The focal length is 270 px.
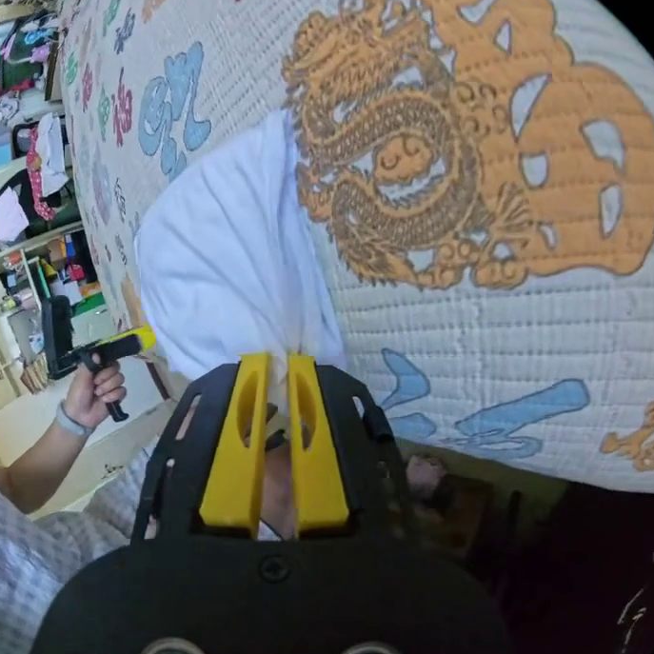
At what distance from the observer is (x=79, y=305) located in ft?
6.237

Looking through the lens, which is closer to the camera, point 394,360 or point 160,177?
point 394,360

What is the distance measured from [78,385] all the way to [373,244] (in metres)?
0.426

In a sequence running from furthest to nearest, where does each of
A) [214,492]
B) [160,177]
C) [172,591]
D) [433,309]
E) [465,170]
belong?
[160,177] > [433,309] > [465,170] > [214,492] > [172,591]

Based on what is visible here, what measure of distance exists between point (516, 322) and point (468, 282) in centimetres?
2.6

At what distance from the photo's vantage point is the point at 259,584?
0.034 m

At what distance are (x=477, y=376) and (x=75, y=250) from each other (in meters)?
2.924

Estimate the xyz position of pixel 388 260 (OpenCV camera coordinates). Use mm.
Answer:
(30, -32, 126)

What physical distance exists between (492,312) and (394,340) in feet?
0.170

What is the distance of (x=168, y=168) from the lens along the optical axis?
21.0cm

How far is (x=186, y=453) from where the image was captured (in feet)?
0.207

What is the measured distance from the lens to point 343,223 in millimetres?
134

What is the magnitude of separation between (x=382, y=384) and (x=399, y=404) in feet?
0.052

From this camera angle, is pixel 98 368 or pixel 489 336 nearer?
pixel 489 336

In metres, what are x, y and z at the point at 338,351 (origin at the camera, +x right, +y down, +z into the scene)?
(0.007, 0.015, 0.164)

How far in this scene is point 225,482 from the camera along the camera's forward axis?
0.190 ft

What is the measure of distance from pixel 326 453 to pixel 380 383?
3.51 inches

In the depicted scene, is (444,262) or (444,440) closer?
(444,262)

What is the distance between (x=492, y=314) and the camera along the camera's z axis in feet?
0.345

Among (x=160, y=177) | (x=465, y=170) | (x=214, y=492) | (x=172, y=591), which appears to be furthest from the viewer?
(x=160, y=177)

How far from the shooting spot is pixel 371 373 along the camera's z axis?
156 mm

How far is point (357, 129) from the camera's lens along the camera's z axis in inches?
4.26

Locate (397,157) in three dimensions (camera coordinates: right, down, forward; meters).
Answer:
(0.033, -0.073, 0.104)
